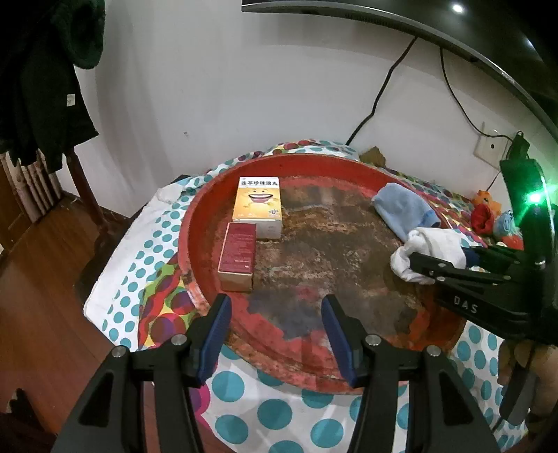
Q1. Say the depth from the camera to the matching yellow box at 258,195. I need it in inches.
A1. 9.4in

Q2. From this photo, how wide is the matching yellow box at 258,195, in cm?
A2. 5.0cm

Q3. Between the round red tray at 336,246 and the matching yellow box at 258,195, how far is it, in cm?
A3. 10.4cm

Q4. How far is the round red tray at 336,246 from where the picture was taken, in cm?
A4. 23.2cm

